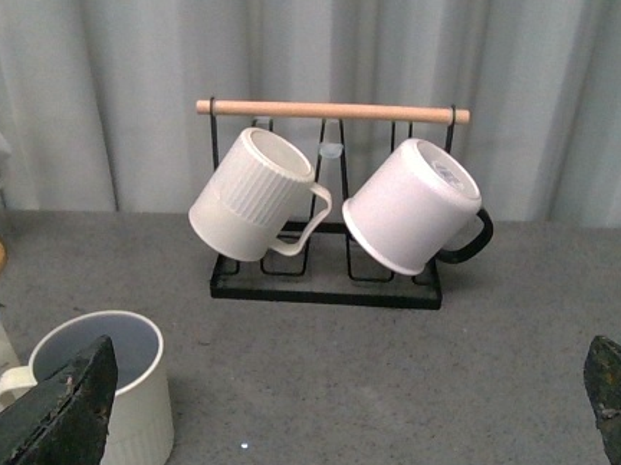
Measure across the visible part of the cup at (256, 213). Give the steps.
Real size ≈ 11.6 cm
Edges: (228, 257), (299, 151)
Apparent size = √((299 - 228)² + (257 - 151)²) = 128 px
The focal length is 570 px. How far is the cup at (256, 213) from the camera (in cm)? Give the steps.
Distance = focal length · real size / apparent size = 570 · 11.6 / 128 = 51.7 cm
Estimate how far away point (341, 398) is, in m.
0.456
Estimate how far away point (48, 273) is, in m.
0.599
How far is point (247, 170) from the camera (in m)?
0.479
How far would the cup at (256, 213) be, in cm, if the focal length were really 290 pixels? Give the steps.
Distance = focal length · real size / apparent size = 290 · 11.6 / 128 = 26.3 cm
